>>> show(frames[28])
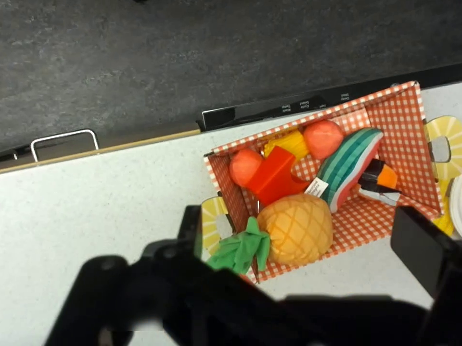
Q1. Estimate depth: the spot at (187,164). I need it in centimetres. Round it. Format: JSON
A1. {"result_cm": 50}

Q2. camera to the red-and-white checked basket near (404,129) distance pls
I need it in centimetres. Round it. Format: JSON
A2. {"result_cm": 46}

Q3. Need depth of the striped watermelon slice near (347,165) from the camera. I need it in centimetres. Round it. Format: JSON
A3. {"result_cm": 47}

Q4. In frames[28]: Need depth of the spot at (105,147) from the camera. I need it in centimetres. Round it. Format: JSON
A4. {"result_cm": 52}

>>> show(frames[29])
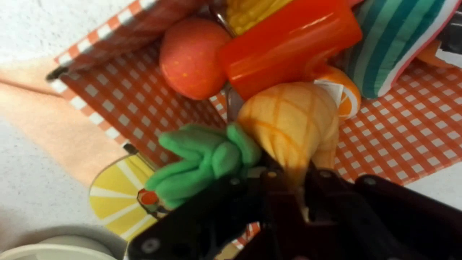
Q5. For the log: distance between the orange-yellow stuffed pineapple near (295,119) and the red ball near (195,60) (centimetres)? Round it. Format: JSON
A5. {"result_cm": 7}

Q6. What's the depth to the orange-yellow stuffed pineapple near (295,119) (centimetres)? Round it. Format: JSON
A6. {"result_cm": 14}

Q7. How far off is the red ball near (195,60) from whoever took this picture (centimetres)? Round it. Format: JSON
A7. {"result_cm": 16}

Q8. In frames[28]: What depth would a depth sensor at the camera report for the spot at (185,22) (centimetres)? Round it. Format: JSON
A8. {"result_cm": 128}

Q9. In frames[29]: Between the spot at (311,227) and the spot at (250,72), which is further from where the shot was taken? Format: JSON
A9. {"result": "spot at (250,72)"}

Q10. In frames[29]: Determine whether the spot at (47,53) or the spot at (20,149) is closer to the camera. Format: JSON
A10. {"result": "spot at (47,53)"}

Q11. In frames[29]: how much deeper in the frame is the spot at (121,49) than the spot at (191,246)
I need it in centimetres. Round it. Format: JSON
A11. {"result_cm": 6}

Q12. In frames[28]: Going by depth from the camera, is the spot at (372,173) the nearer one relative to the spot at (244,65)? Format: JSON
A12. {"result": true}

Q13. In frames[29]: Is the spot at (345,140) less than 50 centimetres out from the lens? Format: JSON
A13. {"result": true}

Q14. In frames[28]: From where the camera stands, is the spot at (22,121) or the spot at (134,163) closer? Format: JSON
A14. {"result": "spot at (134,163)"}

